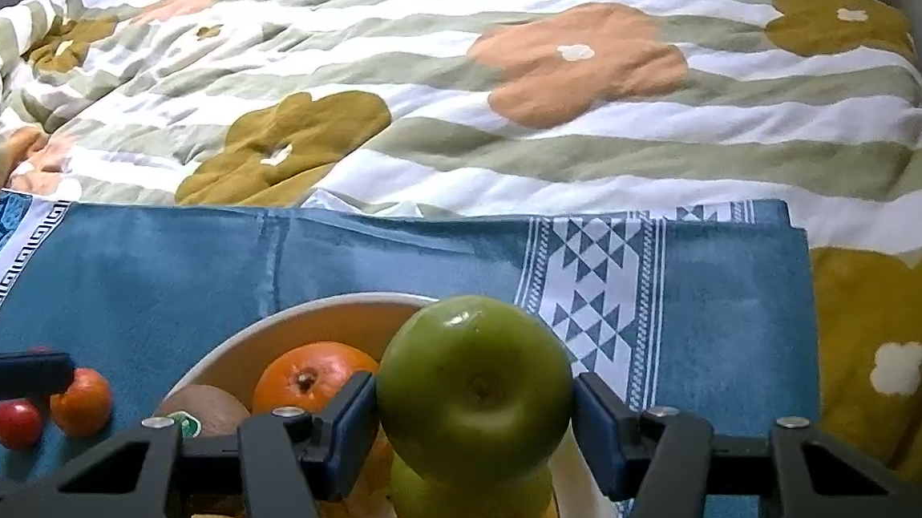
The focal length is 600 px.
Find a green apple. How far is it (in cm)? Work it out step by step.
Position in the image: (473, 378)
Opposite edges: (377, 391), (572, 391)
Size in pixels = 572 − 377 = 195 px
Physical size ≈ 4.3 cm
Depth = focal length × physical size ÷ size in pixels = 600 × 4.3 ÷ 195 = 13.2 cm
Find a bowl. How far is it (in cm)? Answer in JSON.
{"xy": [357, 319], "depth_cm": 25.5}
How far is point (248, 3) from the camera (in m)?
1.081
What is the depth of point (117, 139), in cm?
88.7
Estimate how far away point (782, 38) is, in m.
0.694
